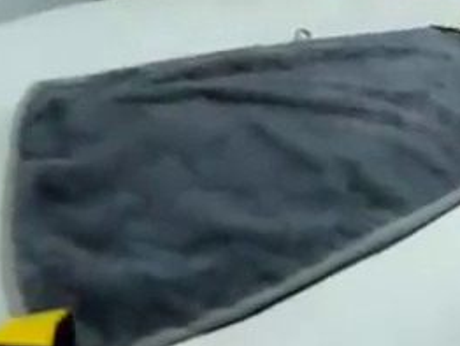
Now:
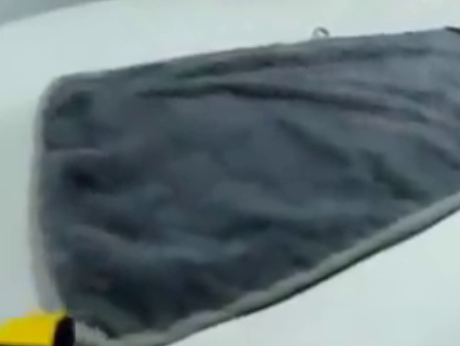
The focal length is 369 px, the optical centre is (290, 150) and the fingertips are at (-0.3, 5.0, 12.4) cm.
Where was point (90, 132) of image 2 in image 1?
[65, 139]
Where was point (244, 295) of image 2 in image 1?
[208, 312]
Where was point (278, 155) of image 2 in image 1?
[252, 162]
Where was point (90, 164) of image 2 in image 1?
[59, 174]
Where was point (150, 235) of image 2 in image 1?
[118, 248]
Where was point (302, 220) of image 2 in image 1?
[272, 232]
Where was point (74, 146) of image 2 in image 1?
[46, 156]
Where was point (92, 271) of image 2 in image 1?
[58, 286]
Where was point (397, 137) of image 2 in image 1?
[374, 143]
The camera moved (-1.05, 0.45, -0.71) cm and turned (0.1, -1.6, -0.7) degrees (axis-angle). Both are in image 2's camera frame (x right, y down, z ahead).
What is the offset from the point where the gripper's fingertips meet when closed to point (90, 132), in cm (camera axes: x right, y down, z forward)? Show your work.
Match in image 1: (65, 139)
Lens distortion: too large to triangulate
Estimated depth ≈ 24.4 cm
Right of the camera ≈ -14.8 cm
Down from the camera ≈ -1.3 cm
Offset = (right, down, depth) − fingertips = (-14.8, -1.3, 24.4) − (-0.3, 5.0, 12.4) = (-14.5, -6.3, 12.0) cm
If I closed now, would that point be between the fingertips? no
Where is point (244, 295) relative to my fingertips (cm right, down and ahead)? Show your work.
Match in image 1: (208, 312)
Lens distortion: too large to triangulate
Estimated depth ≈ 14.4 cm
Right of the camera ≈ -1.9 cm
Down from the camera ≈ 6.0 cm
Offset = (right, down, depth) − fingertips = (-1.9, 6.0, 14.4) − (-0.3, 5.0, 12.4) = (-1.6, 1.0, 2.0) cm
If I closed now, would that point be between the fingertips? no
